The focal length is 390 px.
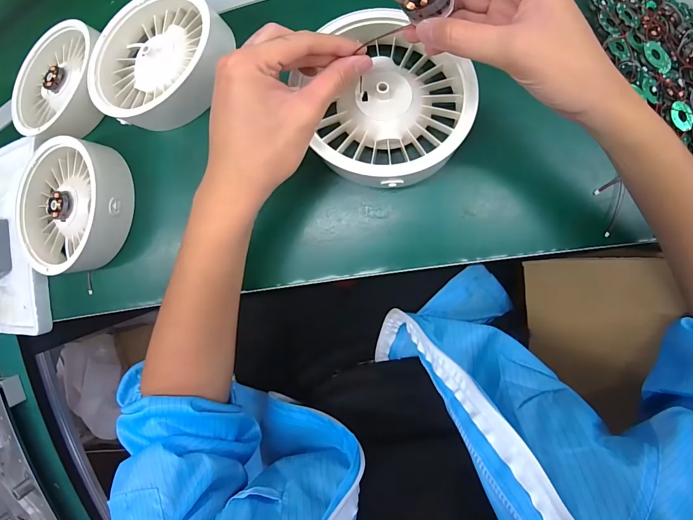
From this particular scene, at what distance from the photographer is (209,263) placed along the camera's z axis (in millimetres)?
259

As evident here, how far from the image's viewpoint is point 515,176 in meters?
0.32

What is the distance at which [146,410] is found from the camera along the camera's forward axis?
0.882 feet

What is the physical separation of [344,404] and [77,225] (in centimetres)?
32.9

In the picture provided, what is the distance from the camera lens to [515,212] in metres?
0.33

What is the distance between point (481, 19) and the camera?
20.3 centimetres

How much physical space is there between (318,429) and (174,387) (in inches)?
5.42

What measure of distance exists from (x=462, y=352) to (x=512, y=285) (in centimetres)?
19.1

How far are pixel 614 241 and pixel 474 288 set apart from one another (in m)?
0.18

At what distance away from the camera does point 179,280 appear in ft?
0.89

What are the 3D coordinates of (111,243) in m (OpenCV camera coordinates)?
(-0.238, -0.022, 0.343)

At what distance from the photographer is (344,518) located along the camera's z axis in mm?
205

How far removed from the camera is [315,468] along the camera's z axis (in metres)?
0.28

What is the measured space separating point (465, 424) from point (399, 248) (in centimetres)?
16.3

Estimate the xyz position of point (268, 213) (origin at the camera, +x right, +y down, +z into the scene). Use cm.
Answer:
(-7.2, -4.4, 35.7)

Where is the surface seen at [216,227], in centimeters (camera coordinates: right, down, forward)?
(-8.6, -2.3, 24.7)

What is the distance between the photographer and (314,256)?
0.35 metres
